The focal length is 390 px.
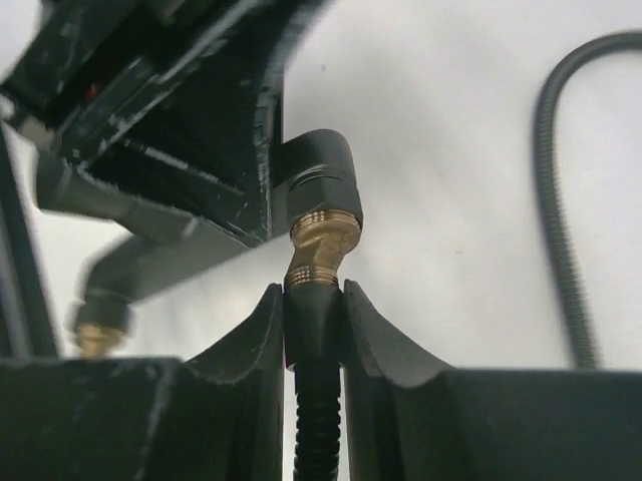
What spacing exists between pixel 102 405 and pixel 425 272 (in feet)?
0.83

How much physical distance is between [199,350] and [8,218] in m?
0.20

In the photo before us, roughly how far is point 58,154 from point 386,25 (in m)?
0.31

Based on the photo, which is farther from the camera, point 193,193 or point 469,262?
point 469,262

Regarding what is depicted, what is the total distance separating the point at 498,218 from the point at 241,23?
23.5 centimetres

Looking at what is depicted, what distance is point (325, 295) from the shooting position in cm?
13.2

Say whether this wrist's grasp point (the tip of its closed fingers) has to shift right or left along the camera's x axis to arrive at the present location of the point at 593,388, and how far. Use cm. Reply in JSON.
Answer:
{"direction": "right", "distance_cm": 2.5}

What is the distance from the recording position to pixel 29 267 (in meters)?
0.30

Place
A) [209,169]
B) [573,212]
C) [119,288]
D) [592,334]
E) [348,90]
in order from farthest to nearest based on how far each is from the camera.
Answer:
[348,90] → [573,212] → [592,334] → [119,288] → [209,169]

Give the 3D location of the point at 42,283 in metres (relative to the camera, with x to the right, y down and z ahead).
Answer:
(-0.212, 0.028, 0.293)

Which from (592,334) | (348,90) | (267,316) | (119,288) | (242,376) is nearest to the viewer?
(242,376)

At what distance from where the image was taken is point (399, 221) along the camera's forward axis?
11.03 inches

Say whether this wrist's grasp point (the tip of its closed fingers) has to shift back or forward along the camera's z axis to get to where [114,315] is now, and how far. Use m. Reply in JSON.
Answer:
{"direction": "forward", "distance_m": 0.065}

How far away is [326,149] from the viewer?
16.3cm

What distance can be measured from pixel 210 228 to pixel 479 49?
0.27 meters

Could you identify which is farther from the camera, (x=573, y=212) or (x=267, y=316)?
(x=573, y=212)

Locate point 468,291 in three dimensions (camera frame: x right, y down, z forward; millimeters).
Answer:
(98, 30, 261)

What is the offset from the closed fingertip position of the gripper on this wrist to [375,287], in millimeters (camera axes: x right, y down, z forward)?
(38, 11, 119)

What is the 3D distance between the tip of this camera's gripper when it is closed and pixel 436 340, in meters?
0.14

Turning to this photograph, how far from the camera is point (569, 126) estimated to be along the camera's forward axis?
0.29 meters

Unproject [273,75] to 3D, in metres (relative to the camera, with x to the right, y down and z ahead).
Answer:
(-0.013, -0.046, 0.105)

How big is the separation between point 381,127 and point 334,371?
22.9 centimetres

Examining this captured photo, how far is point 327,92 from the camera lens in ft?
1.05

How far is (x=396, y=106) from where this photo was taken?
1.013 ft

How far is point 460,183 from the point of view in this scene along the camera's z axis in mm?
284

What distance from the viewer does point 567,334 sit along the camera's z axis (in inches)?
9.75

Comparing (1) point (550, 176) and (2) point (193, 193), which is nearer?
(2) point (193, 193)
